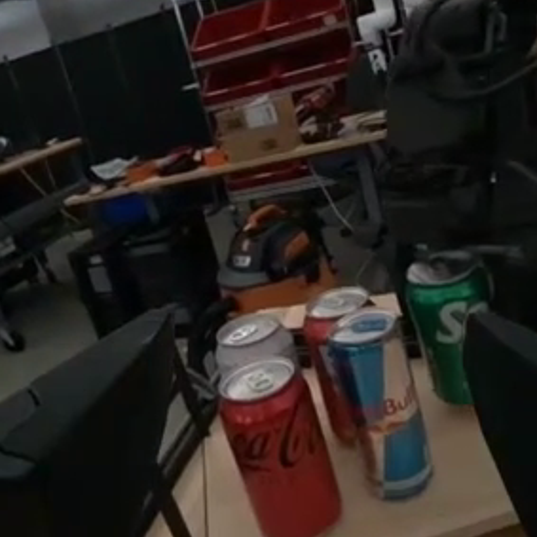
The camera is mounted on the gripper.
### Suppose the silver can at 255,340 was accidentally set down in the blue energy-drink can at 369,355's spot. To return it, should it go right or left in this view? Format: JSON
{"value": "left"}

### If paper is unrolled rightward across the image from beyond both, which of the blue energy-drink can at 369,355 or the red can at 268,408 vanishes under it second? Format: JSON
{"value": "the blue energy-drink can"}

